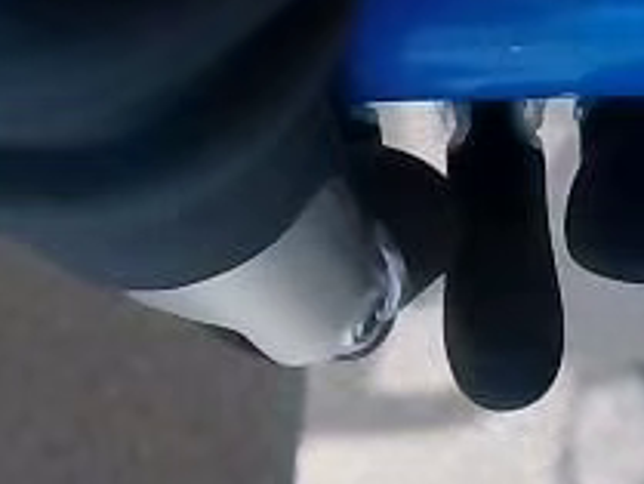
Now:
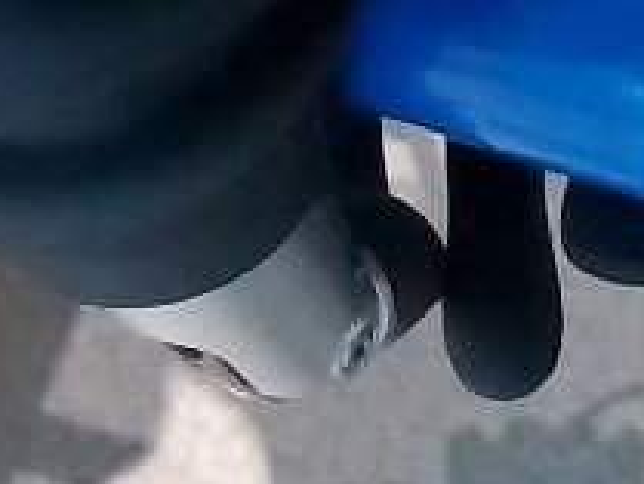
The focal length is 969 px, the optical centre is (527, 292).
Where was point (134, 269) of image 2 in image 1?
on the gripper
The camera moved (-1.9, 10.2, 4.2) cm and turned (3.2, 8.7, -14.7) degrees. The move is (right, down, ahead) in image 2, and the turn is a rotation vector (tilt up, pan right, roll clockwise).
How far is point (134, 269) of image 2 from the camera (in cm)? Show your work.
In image 1: it moves with the camera, so can't triangulate
Estimated depth ≈ 8.0 cm
